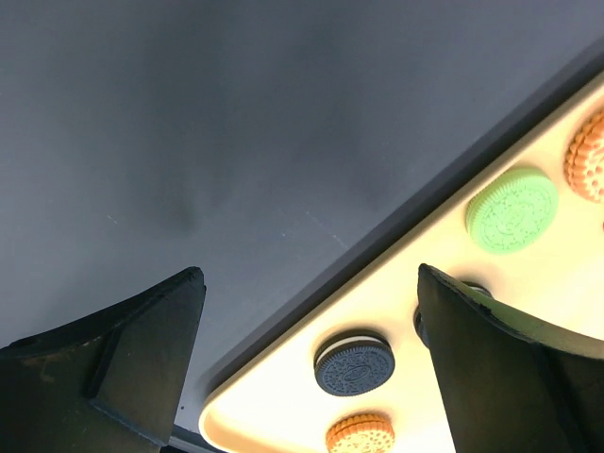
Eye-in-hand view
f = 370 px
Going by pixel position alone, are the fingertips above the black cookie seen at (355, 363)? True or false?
True.
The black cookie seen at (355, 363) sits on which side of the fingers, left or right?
Right, I think.
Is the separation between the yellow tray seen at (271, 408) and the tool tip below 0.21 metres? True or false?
True.
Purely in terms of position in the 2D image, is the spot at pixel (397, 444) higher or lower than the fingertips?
In the 2D image, the spot at pixel (397, 444) appears lower than the fingertips.
